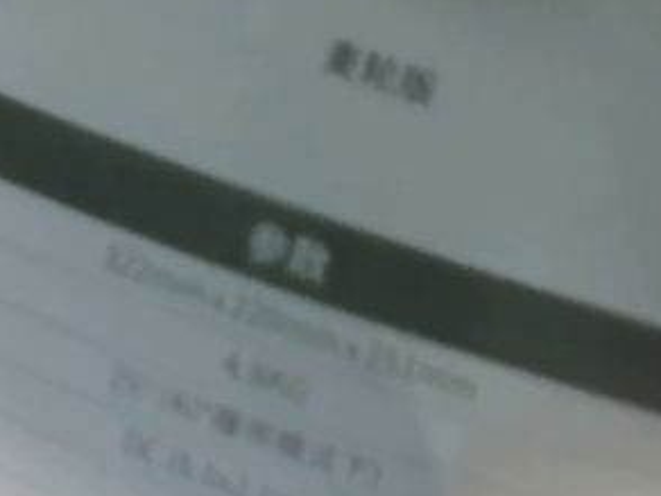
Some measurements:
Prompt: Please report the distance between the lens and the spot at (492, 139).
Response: 11.5 cm

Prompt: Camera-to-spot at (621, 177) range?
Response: 11.4 cm

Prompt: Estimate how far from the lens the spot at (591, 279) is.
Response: 11.6 cm

